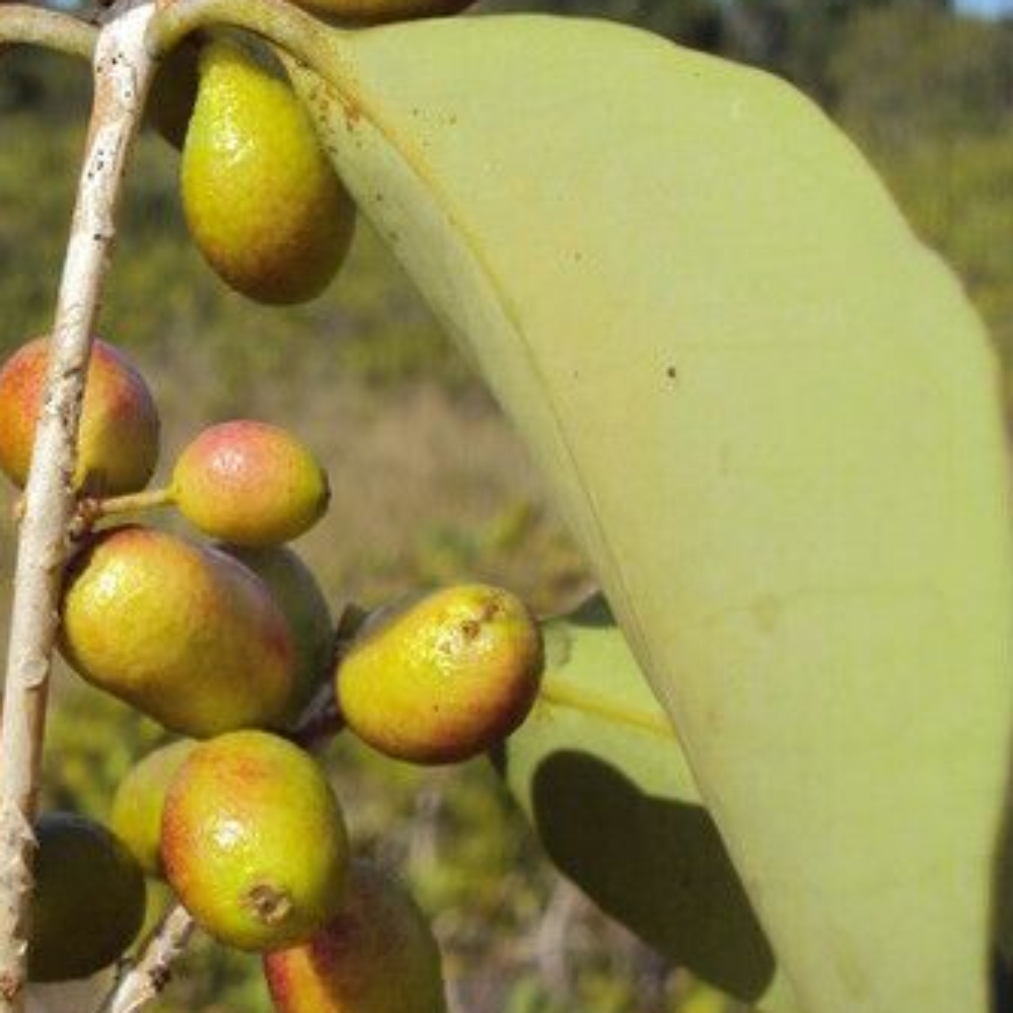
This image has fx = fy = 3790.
1. how long is the yellow-green fruit located at (260, 184) actually, not in the image
(in centimeters) Number only.
1.9
2. Jaw opening for the yellow-green fruit located at (260, 184)? (in centimeters) Number only.
1.1
3. How far is the yellow-green fruit located at (260, 184) from me, looking through this camera? (in centimeters) Number only.
26.7
4. Please estimate how far the yellow-green fruit located at (260, 184) lies from the plant stem located at (71, 378). (in centimeters) Number only.
2.0
